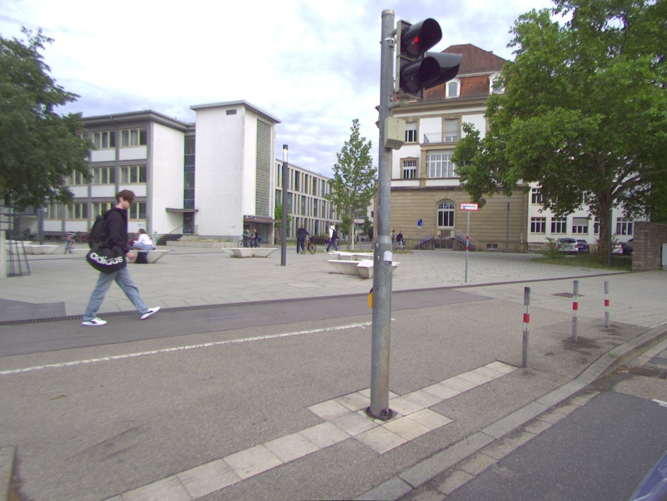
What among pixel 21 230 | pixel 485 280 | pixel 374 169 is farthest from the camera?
pixel 374 169

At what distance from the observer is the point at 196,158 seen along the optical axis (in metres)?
40.0

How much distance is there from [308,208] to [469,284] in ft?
215

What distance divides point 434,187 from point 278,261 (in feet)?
88.5

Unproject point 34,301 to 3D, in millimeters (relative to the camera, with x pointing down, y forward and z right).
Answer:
(864, 7467, -5242)

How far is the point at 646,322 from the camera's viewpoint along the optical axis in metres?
7.17

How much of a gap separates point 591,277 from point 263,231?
32793 millimetres

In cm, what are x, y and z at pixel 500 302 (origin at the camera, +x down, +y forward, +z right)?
(109, 894, 365)

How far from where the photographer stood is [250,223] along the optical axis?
40.3 metres

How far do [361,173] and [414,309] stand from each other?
21.8m

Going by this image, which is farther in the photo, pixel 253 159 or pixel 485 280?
pixel 253 159

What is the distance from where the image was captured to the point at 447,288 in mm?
10739

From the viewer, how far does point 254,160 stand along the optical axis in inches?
1592

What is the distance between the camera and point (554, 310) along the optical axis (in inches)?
319

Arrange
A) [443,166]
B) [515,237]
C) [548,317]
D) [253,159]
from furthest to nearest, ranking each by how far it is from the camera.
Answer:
[443,166], [253,159], [515,237], [548,317]

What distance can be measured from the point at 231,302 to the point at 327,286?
10.3ft

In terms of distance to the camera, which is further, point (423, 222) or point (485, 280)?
point (423, 222)

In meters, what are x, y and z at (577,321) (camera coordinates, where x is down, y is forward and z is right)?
(1.20, 7.18, 4.32)

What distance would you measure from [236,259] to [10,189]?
756cm

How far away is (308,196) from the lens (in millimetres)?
75993

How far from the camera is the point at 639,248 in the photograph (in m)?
19.2

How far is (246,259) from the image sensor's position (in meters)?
17.0

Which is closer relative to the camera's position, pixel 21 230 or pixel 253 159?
pixel 21 230
